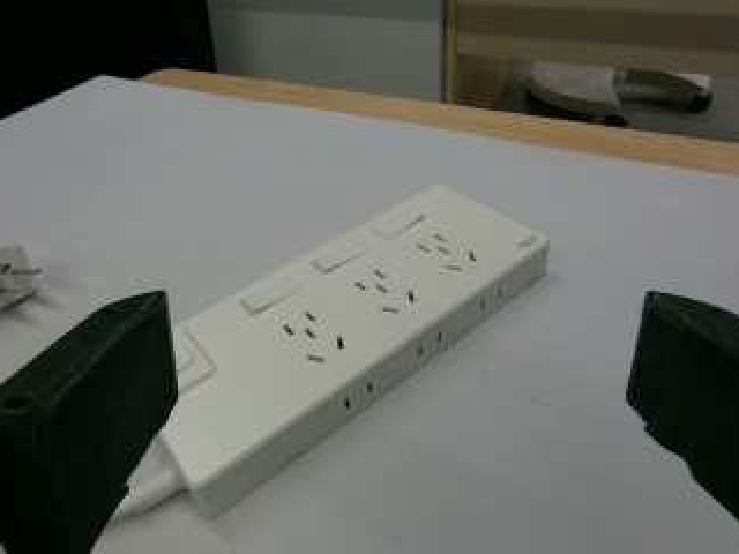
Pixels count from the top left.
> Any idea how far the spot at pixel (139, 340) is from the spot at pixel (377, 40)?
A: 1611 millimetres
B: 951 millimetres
A: 1611 millimetres
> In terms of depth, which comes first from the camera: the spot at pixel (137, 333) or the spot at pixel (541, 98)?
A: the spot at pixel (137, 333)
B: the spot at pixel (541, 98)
A: the spot at pixel (137, 333)
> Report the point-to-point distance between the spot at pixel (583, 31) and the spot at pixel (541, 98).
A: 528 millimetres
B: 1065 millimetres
A: 528 millimetres
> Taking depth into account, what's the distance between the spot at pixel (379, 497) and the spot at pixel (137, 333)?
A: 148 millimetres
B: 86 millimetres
A: 148 millimetres
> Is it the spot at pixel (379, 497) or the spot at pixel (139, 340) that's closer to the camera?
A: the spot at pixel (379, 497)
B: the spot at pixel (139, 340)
B: the spot at pixel (139, 340)
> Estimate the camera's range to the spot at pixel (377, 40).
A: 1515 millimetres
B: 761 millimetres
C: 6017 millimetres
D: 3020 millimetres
A: 1515 millimetres
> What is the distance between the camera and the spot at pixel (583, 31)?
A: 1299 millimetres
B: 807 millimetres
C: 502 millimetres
A: 1299 millimetres
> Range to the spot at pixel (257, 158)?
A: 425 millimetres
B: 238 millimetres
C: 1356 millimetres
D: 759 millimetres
A: 425 millimetres
